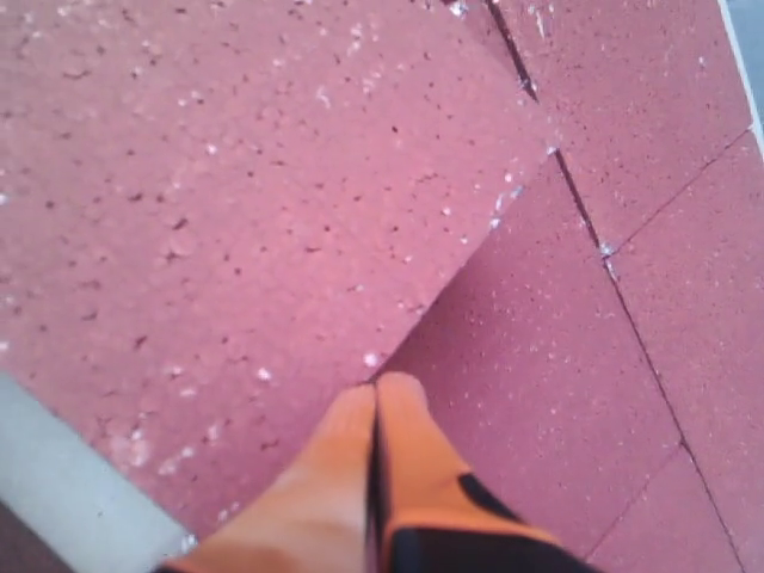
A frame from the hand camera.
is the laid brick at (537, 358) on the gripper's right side yep
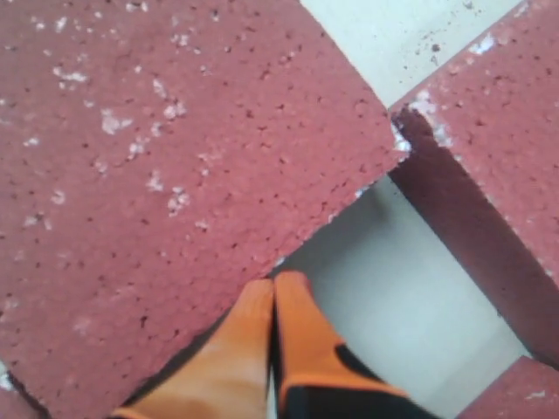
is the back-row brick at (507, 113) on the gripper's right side yep
